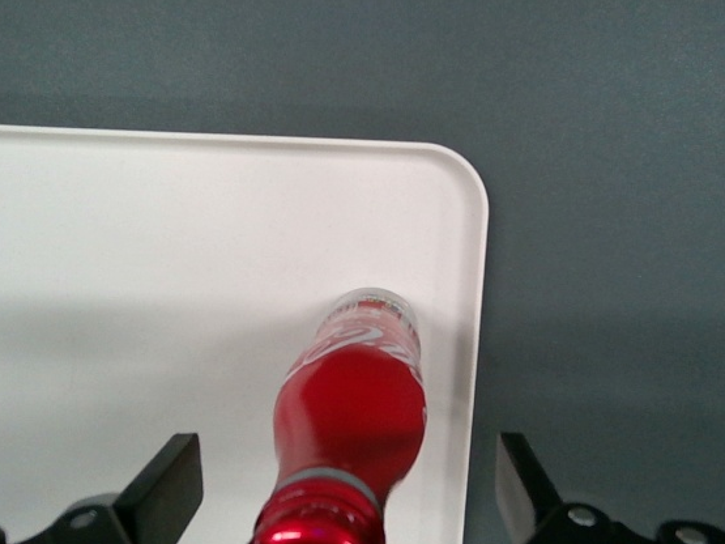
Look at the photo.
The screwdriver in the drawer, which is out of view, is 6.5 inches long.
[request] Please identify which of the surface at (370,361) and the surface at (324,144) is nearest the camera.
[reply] surface at (370,361)
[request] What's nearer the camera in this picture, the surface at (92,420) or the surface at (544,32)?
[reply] surface at (544,32)
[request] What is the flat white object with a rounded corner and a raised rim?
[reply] It is a tray.
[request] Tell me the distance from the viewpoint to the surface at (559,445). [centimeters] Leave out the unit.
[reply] 28.6
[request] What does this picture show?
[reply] A red bottle is on a white tray on a dark grey surface, with the open black jaws of a gripper at the bottom of the view.
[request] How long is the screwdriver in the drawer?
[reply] The screwdriver is 6.5 inches long.
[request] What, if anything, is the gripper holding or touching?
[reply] The gripper doesn't appear to be holding anything, as its jaws are open.
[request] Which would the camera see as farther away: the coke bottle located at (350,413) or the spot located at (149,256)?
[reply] spot located at (149,256)
